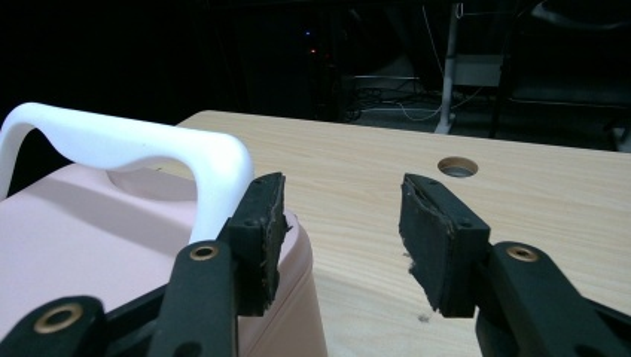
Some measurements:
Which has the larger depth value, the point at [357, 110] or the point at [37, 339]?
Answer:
the point at [357, 110]
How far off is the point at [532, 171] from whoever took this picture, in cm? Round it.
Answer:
40 cm
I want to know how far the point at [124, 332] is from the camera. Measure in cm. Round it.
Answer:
6 cm
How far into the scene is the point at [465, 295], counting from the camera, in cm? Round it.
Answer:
8 cm
